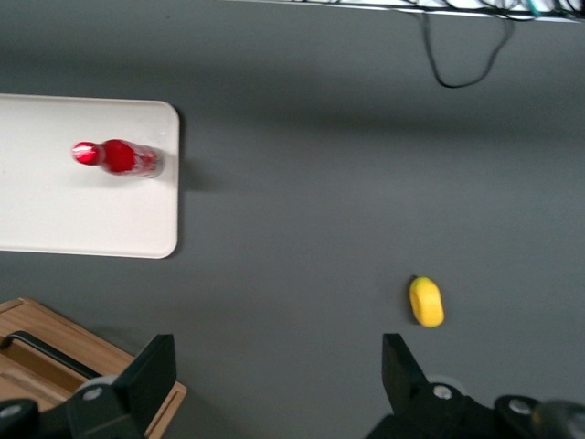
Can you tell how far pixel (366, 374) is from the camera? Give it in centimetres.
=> 63.4 cm.
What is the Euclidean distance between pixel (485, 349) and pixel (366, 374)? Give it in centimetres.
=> 22.0 cm.
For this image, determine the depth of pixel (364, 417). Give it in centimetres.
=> 64.2 cm.
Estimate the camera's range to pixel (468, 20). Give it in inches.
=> 22.9 in.
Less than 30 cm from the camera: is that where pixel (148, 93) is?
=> No.
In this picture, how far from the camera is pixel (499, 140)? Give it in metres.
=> 0.597 m.
